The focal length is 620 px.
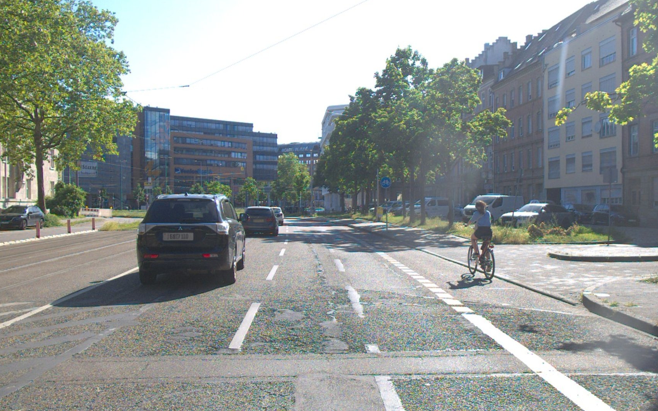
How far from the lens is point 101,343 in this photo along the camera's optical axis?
7.19m

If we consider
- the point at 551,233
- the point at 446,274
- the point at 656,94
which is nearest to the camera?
the point at 656,94

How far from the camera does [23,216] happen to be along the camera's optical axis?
4031 cm

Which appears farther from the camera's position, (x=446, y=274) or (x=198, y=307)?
(x=446, y=274)

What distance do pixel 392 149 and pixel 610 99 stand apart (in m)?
28.6

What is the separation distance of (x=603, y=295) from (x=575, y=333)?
9.00 feet

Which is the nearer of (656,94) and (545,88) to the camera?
(656,94)

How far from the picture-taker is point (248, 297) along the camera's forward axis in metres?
10.5

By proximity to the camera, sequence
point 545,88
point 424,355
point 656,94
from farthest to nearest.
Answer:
point 545,88
point 656,94
point 424,355

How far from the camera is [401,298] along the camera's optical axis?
1053 centimetres

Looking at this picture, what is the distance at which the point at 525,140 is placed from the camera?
6418cm

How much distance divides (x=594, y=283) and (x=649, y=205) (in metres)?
35.6

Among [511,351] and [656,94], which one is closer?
[511,351]

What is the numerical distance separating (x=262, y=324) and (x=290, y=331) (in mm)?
447

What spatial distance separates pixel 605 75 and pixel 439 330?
47183 millimetres

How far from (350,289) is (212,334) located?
410cm

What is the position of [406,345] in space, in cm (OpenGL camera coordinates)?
(88, -152, -706)

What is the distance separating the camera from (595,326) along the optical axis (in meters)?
8.27

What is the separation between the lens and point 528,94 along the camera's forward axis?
64.1m

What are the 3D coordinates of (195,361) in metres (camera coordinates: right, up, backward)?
(-1.34, -1.50, -6.31)

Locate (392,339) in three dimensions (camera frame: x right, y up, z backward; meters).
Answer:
(0.77, -1.53, -7.44)

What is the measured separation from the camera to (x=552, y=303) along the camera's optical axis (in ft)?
33.8

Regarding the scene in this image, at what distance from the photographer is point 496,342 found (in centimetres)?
727
